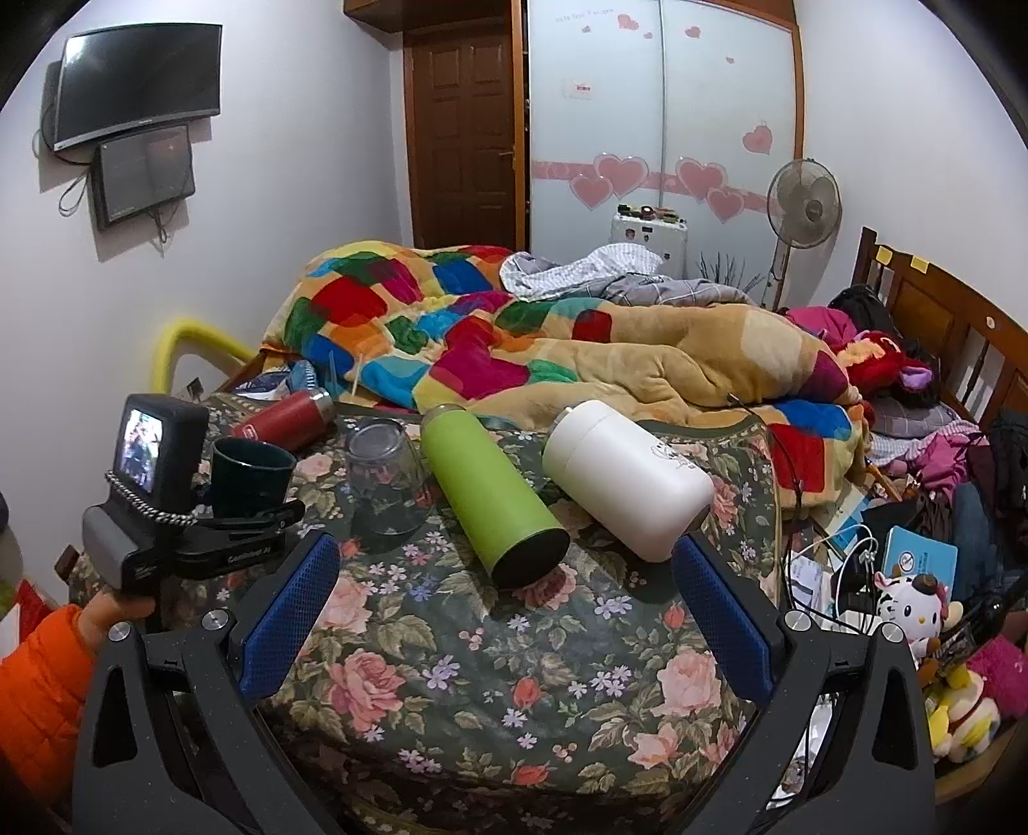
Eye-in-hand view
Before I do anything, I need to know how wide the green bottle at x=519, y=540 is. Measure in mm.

about 59 millimeters

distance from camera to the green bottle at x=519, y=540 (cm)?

about 25.2 centimeters

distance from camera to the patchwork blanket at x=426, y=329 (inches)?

about 34.0 inches

